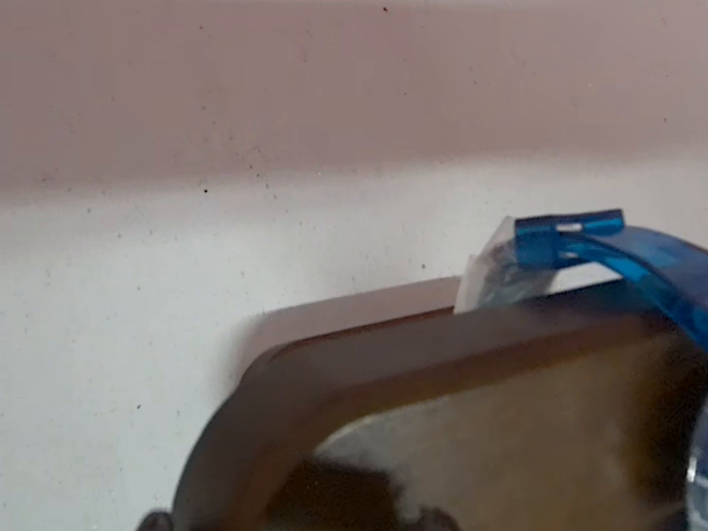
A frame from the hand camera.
the spot at pixel (x=380, y=463) distance from viewpoint - 9.8 cm.
depth at the spot at pixel (x=387, y=85) - 31.1 cm.
spatial distance the spot at pixel (x=387, y=85) to the spot at pixel (x=699, y=450) - 21.6 cm.
the spot at pixel (x=699, y=450) distance to camera - 12.4 cm.
camera distance difference the spot at pixel (x=241, y=181) vs the spot at pixel (x=681, y=345) - 14.1 cm.
the spot at pixel (x=316, y=424) depth (from camera) - 9.4 cm.
3D dist the spot at pixel (x=316, y=424) to the spot at pixel (x=241, y=181) - 18.6 cm.
distance between the spot at pixel (x=681, y=345) and the spot at pixel (x=380, y=463) - 6.0 cm.
